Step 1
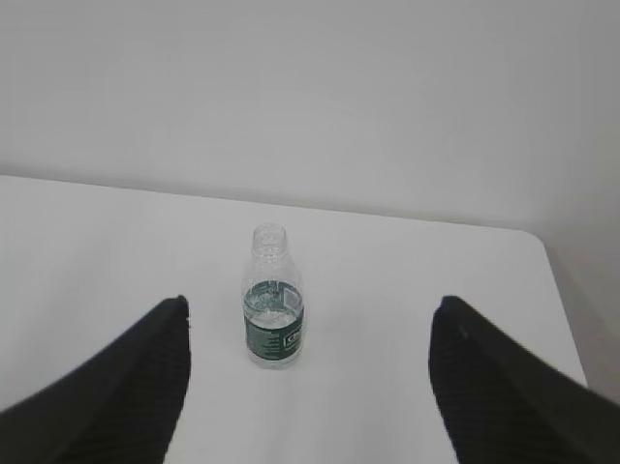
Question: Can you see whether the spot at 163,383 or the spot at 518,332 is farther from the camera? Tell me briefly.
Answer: Farther: the spot at 518,332

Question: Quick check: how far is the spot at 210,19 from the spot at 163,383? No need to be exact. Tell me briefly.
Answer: Roughly 20 in in a straight line.

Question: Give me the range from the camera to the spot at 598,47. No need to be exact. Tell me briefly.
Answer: Somewhere near 20 in.

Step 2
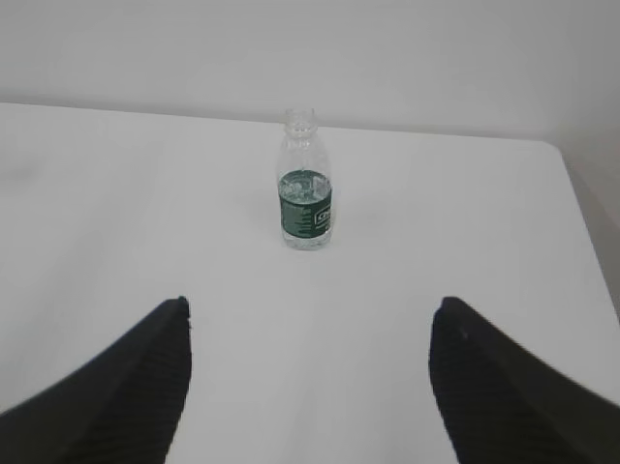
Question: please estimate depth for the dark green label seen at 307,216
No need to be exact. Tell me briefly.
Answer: Roughly 20 in.

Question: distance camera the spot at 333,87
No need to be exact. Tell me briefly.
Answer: Maybe 28 in.

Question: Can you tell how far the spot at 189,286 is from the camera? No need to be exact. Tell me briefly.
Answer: Roughly 21 in from the viewpoint.

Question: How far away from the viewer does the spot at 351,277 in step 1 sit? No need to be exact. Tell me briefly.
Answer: The spot at 351,277 in step 1 sits about 24 in away.

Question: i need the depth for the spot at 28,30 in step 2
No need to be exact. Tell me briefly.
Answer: Looks like 28 in.

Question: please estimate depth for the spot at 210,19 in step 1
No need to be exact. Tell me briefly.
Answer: It's 21 in away.

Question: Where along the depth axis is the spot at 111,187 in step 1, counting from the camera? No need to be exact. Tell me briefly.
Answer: The depth is 28 in.

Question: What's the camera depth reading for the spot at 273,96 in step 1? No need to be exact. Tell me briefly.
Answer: 23 in or so.

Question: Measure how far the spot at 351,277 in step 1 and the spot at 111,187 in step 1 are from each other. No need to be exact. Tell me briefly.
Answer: Estimated: 15 in.

